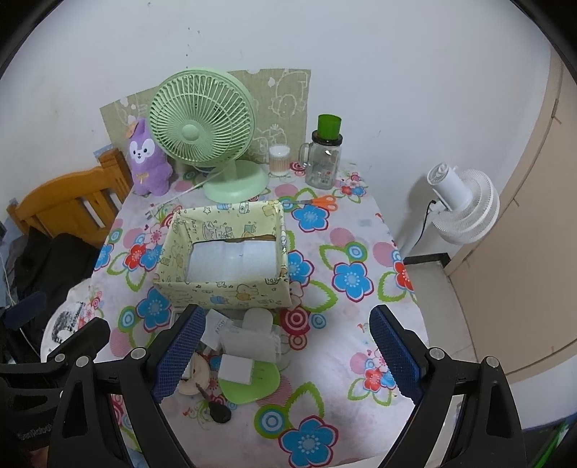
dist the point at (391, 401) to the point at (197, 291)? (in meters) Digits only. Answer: 0.341
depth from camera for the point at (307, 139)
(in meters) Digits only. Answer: 0.579
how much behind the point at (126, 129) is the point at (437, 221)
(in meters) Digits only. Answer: 0.185
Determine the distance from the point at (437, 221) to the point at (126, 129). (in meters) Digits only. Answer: 1.032
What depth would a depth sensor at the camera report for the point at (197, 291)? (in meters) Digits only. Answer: 0.285
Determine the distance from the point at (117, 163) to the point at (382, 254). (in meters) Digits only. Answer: 0.747
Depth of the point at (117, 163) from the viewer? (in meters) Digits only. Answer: 0.480
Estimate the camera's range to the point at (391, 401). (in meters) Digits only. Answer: 0.257
